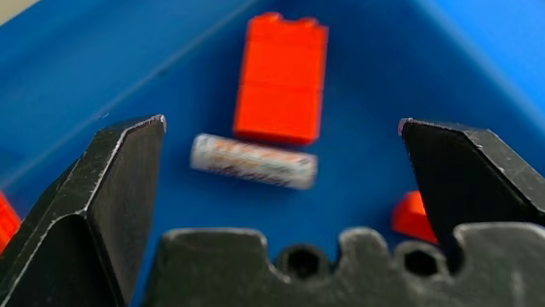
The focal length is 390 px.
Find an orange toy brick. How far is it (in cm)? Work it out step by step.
Pixel: (282, 79)
Edge pixels: (274, 141), (290, 21)
Size in the image = √((290 − 274)² + (141 − 21)²) = 121 px
Physical size ≈ 5.6 cm
Distance = focal length × physical size ÷ size in the image = 390 × 5.6 ÷ 121 = 18.0 cm
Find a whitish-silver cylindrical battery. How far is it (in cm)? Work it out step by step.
Pixel: (215, 154)
Edge pixels: (191, 149), (315, 174)
Size in the image = √((315 − 191)² + (174 − 149)²) = 126 px
Physical size ≈ 5.5 cm
Distance = focal length × physical size ÷ size in the image = 390 × 5.5 ÷ 126 = 17.0 cm
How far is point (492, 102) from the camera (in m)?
0.188
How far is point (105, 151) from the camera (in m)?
0.071
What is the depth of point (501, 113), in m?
0.186
